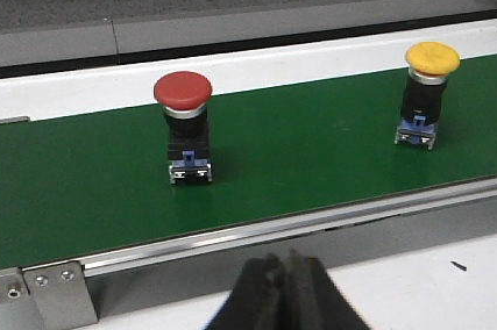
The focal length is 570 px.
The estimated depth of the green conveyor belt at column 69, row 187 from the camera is 0.40 m.
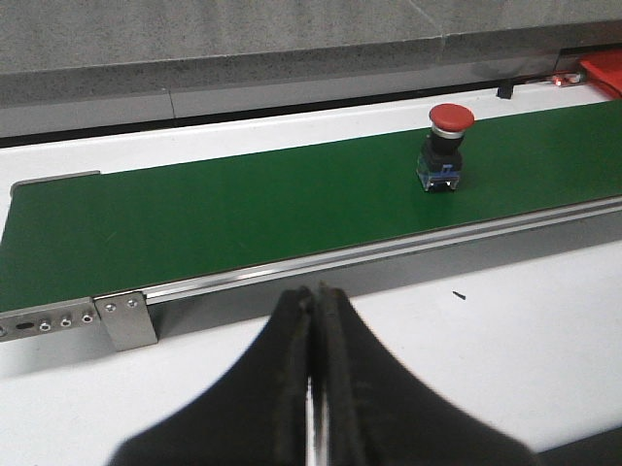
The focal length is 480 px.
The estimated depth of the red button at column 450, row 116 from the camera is 0.41 m.
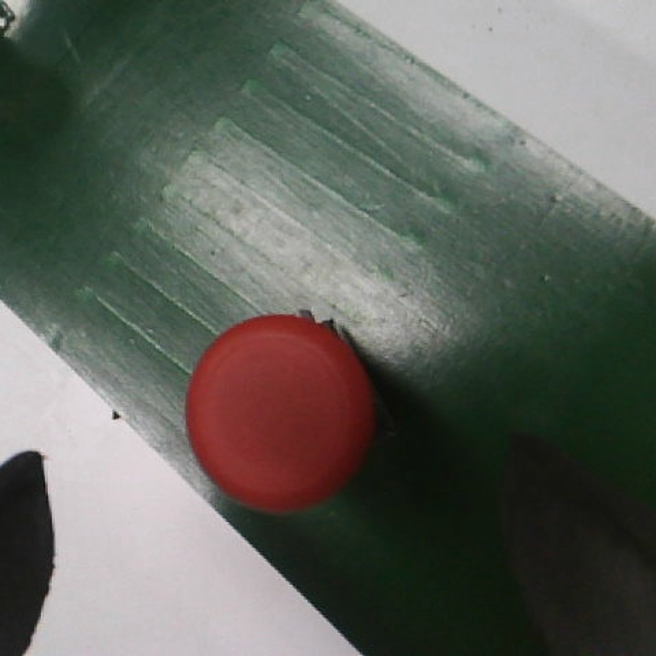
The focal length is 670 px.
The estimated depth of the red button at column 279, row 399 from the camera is 0.14 m.
